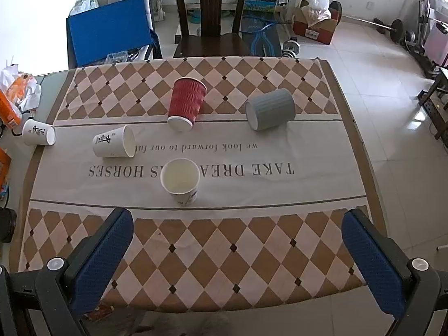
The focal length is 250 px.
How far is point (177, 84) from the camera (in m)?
0.605
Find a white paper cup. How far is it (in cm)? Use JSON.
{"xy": [115, 143], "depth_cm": 51.5}
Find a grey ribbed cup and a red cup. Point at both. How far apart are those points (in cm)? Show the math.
Grey ribbed cup: at (269, 110), depth ≈ 57.9 cm
Red cup: at (189, 92), depth ≈ 59.3 cm
Offset in the image plane ≈ 19.4 cm
Depth offset = 59.3 - 57.9 = 1.4 cm
Straight-line distance = sqrt(offset in the image plane^2 + depth offset^2) = sqrt(19.4^2 + 1.4^2) = 19.5 cm
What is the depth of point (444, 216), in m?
1.228
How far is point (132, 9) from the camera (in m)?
1.151
